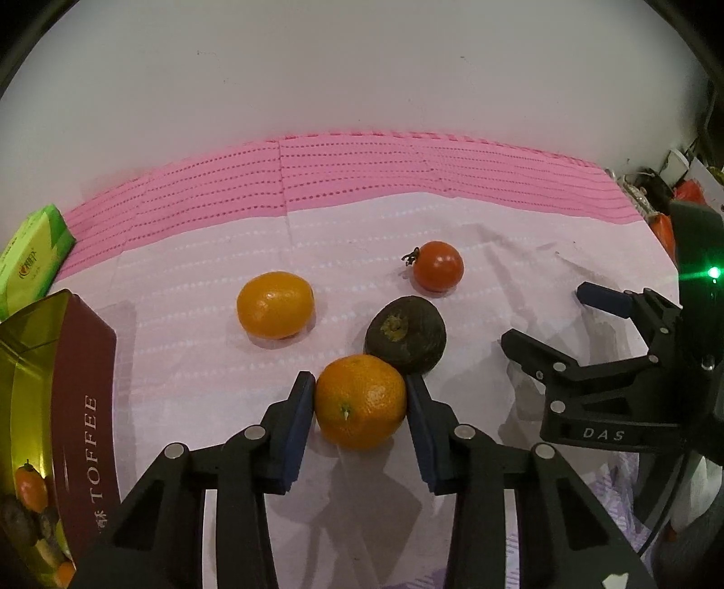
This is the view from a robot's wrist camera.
The range from the camera to the spot at pixel (275, 428) is 79 mm.
Along the camera's viewing axis, the spot at pixel (395, 469) is 116 mm out.
Of the spot at pixel (146, 259) and the spot at pixel (588, 368), the camera is closer to the spot at pixel (588, 368).
The distance between the lens and the spot at pixel (487, 117) is 293 mm.
In the comparison between the spot at pixel (140, 264) and the spot at pixel (454, 469), the closer to the camera is the spot at pixel (454, 469).
